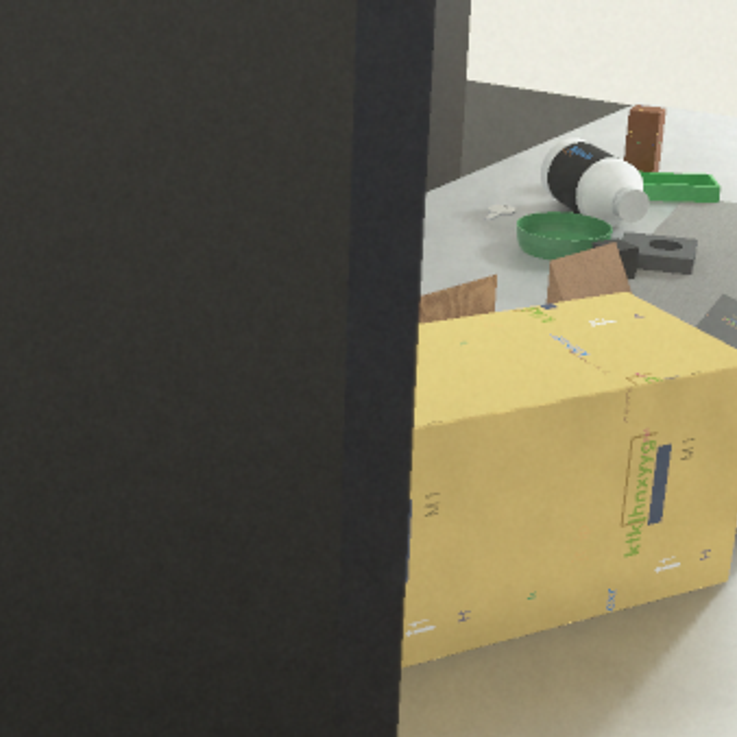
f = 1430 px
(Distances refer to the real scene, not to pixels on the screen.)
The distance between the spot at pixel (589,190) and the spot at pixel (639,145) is 7 in.
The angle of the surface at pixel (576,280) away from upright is 31 deg.
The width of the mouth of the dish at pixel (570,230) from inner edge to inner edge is 3 in.
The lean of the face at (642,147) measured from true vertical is 0 deg.
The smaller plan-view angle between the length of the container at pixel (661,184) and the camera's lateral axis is 1 deg.
